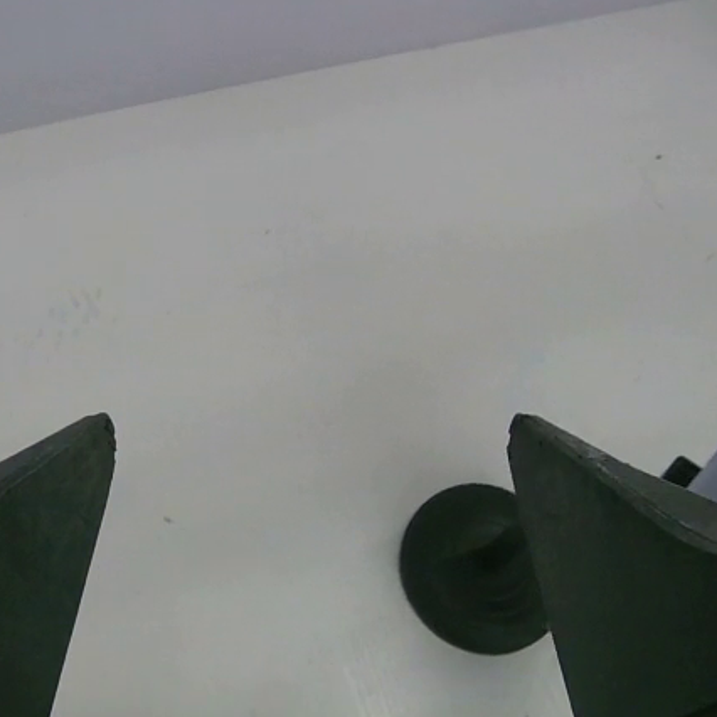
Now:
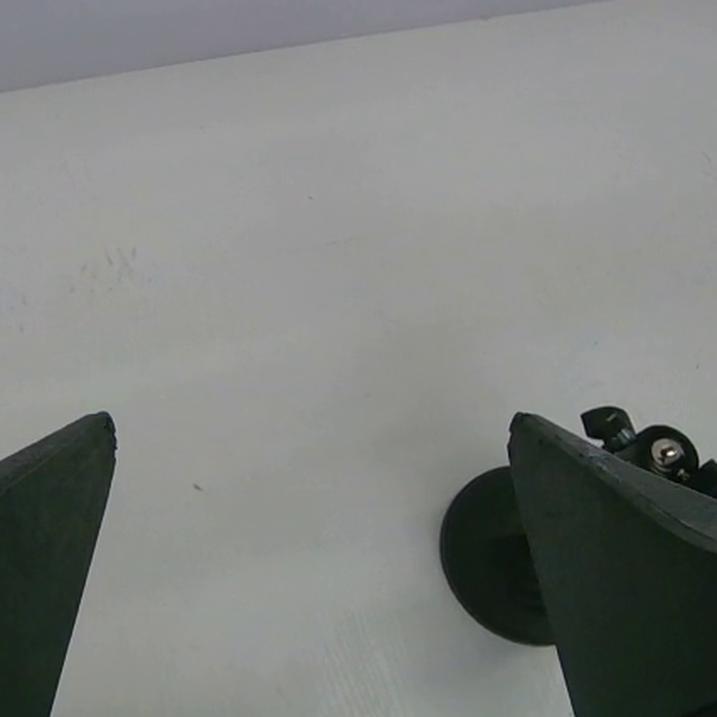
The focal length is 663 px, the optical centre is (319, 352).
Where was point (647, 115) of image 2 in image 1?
[587, 136]
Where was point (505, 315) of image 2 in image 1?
[456, 339]
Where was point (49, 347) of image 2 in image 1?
[19, 391]
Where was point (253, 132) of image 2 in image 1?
[210, 168]
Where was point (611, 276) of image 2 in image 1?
[556, 296]
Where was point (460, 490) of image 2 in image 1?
[415, 513]
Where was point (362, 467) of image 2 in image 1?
[324, 493]
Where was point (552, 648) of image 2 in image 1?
[507, 657]
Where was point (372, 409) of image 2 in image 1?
[332, 437]
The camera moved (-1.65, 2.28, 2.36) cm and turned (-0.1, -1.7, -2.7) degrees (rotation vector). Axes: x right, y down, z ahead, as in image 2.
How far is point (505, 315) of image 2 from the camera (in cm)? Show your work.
In image 1: (456, 339)
Lens distortion: small
With the camera's turn undone = (456, 339) rotated by (0.1, 1.7, 2.7) degrees = (477, 345)
Disparity in y = 345 - 315 = 30 px
Pixels from centre = 345 - 352 = -7 px
Depth = (focal length * move down - pixels from centre * move ahead) / disparity = (663 * 2.28 - (-7) * 2.36) / 30 = (1511.64 - (-16.52)) / 30 = 1528.16 / 30 = 50.9 cm
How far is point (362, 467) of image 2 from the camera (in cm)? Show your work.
In image 1: (324, 493)
Lens distortion: small
With the camera's turn undone = (324, 493) rotated by (0.1, 1.7, 2.7) degrees = (337, 492)
Disparity in x = 337 - 362 = -25 px
Pixels from centre = 337 - 319 = 18 px
Depth = (focal length * move right - pixels from centre * move ahead) / disparity = (663 * (-1.65) - 18 * 2.36) / (-25) = (-1093.95 - 42.48) / (-25) = -1136.43 / (-25) = 45.5 cm
